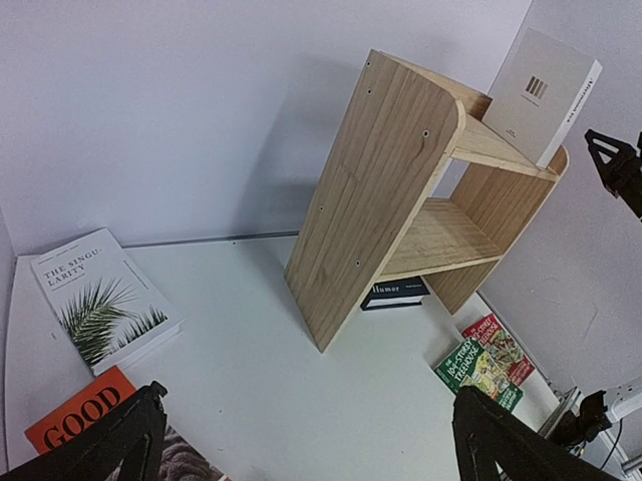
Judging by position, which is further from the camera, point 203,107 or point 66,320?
point 203,107

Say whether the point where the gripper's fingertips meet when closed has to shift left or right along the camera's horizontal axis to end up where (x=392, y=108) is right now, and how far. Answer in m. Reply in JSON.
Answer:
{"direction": "right", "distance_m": 0.105}

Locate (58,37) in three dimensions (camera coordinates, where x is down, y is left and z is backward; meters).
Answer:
(-0.288, 0.368, -0.342)

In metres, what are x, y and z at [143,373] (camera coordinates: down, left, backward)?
(0.216, 0.263, -0.460)

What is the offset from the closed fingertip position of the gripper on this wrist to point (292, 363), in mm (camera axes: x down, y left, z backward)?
(171, 34, -476)

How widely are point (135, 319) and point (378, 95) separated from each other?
49.6cm

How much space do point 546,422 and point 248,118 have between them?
3.136 ft

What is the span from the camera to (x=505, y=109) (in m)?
0.533

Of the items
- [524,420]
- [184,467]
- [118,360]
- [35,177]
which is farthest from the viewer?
[524,420]

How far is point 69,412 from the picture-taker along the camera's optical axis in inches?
13.17

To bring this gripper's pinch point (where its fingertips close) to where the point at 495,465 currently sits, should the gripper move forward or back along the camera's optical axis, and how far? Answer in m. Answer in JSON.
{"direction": "back", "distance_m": 0.020}

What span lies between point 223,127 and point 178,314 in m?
0.340

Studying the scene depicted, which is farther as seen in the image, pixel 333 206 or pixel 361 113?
pixel 333 206

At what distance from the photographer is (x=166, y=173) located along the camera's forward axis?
59.9 centimetres

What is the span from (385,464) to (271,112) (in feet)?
2.156

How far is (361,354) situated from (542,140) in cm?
51.7

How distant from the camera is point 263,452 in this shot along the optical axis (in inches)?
16.94

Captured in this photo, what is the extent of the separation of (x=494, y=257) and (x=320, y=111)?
472mm

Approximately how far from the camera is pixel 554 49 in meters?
0.421

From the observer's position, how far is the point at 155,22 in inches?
16.00

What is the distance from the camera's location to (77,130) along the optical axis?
45.5cm

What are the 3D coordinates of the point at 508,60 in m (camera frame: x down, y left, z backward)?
(-0.498, -0.558, -0.773)

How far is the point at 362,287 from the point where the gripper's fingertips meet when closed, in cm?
41.1

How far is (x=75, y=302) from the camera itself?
1.516ft

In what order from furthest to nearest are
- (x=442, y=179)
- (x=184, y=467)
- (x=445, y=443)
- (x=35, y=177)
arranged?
(x=442, y=179) → (x=445, y=443) → (x=35, y=177) → (x=184, y=467)

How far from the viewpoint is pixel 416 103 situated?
38.0 centimetres

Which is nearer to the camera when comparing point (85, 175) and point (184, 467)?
point (184, 467)
